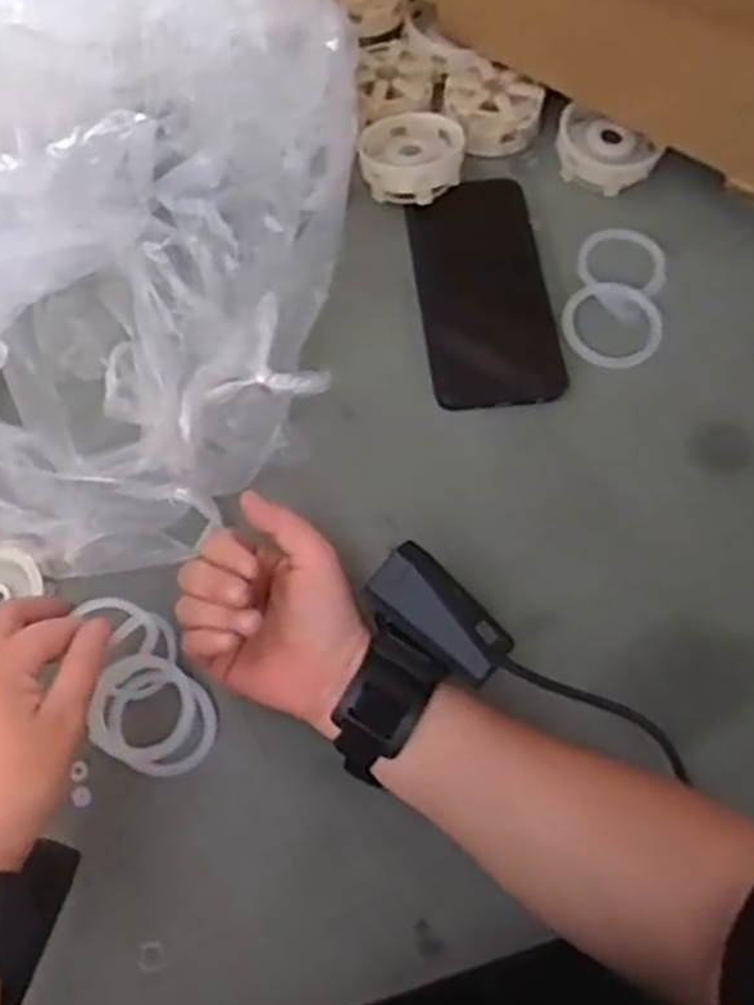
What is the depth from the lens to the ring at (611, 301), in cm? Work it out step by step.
Edge pixels: (560, 325), (663, 325)
True span across the line of sight ≈ 6.4 cm
Span in the image = 663 − 560 = 103 px
Focal length ≈ 890 px
Distance = focal length × true span / span in the image = 890 × 6.4 / 103 = 55.3 cm
